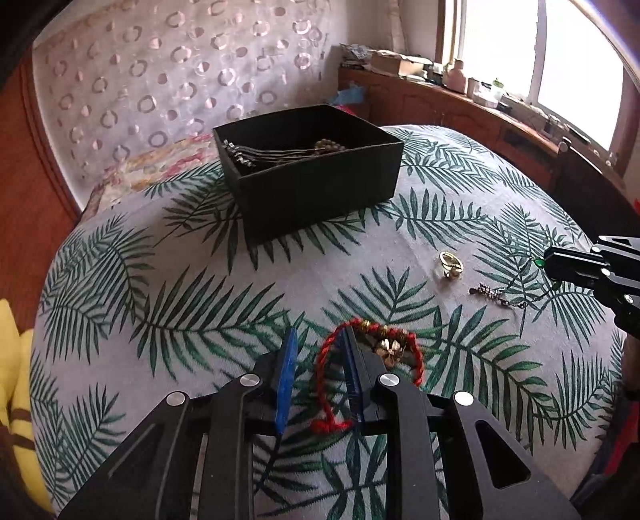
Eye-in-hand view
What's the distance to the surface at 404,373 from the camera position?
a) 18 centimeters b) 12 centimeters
b
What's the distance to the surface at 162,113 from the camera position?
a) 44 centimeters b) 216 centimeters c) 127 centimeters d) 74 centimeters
c
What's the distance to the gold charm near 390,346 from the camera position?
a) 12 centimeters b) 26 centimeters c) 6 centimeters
a
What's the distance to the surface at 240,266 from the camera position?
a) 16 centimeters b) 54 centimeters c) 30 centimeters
a
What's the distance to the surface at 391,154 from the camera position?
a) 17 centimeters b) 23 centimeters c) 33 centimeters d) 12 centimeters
a
